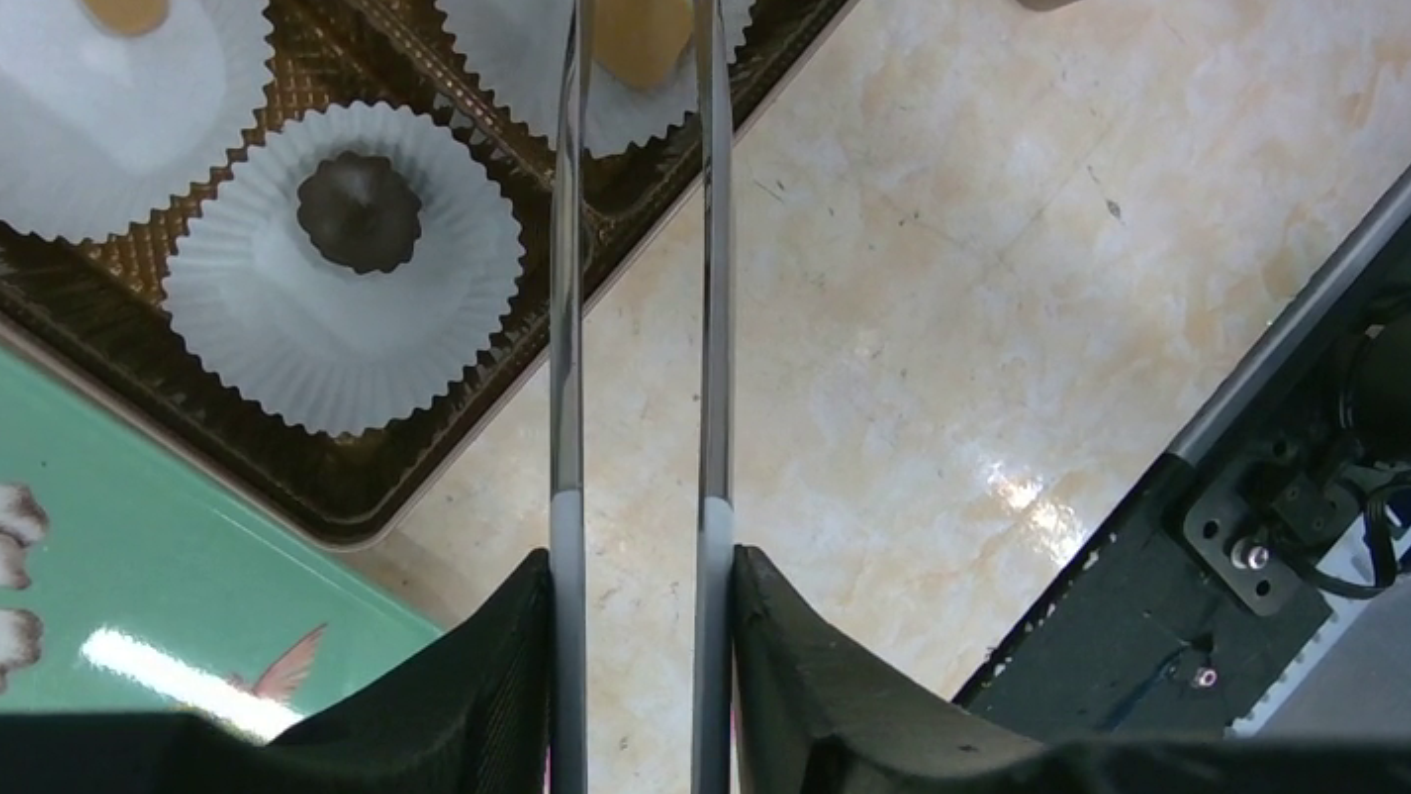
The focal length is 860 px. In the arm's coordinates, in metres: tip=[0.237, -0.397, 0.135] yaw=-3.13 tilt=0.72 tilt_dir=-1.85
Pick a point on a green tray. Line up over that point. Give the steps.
Green tray: at (103, 591)
Spot straight below the gripper: (551, 453)
Offset right in the image ≈ -0.125 m
Offset up in the image ≈ -0.034 m
Image right, in the arm's axes = (cos(yaw), sin(yaw)) = (cos(-3.13), sin(-3.13)) = (-1.000, -0.012)
Image up, in the arm's axes = (-sin(yaw), cos(yaw)) = (0.012, -1.000)
Move = offset right · image right + offset up · image up = -0.125 · (-1.000, -0.012) + (-0.034) · (0.012, -1.000) = (0.125, 0.036) m
Target = tip + move = (0.237, -0.397) + (0.125, 0.036) = (0.362, -0.361) m
Length of the move = √(0.125² + 0.036²) = 0.130 m
Lined up to begin with (within 0.02 m)? 0.130 ≥ 0.02, so no
